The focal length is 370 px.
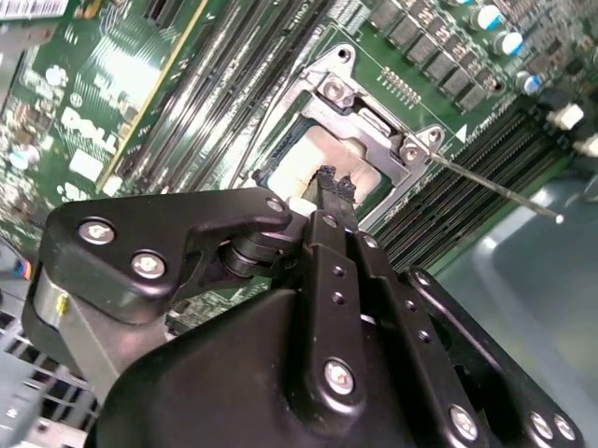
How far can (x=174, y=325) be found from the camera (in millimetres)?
236

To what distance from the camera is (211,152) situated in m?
0.174

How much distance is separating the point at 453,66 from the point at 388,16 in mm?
36

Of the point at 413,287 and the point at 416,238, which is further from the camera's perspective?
the point at 416,238

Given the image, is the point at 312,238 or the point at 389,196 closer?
the point at 312,238

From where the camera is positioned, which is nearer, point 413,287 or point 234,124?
point 413,287

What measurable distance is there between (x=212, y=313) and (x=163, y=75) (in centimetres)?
15.0

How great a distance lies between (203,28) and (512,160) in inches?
5.82

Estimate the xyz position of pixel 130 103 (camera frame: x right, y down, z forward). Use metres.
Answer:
(-0.075, -0.054, 0.166)

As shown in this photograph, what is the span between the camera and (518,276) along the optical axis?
0.568ft

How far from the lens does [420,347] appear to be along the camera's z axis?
79mm

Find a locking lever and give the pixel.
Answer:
(495, 189)

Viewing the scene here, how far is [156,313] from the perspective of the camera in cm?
7.0

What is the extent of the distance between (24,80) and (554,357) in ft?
0.809

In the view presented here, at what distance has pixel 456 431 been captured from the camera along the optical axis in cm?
6.2

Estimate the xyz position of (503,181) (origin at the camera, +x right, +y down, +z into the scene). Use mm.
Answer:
(101, -20, 180)

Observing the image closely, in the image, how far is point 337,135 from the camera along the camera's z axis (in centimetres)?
16.3

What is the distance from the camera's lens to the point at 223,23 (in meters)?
0.147
